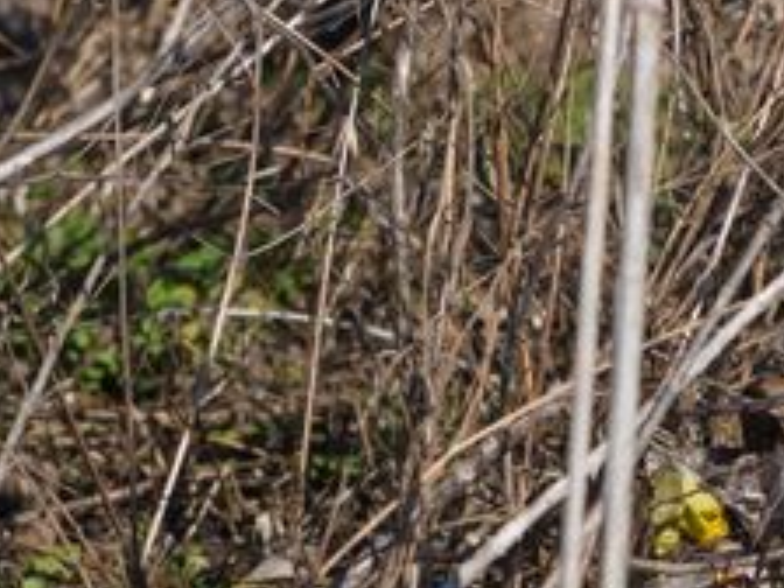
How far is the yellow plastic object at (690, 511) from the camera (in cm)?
795.3
